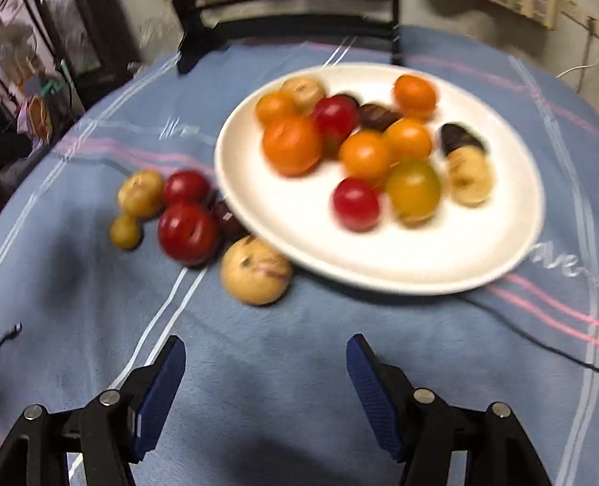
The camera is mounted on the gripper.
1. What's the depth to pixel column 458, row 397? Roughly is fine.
approximately 0.12 metres
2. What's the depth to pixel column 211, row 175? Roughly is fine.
approximately 0.23 metres
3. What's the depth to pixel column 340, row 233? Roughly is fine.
approximately 0.18 metres
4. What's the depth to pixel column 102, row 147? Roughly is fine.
approximately 0.28 metres
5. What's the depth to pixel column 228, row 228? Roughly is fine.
approximately 0.18 metres
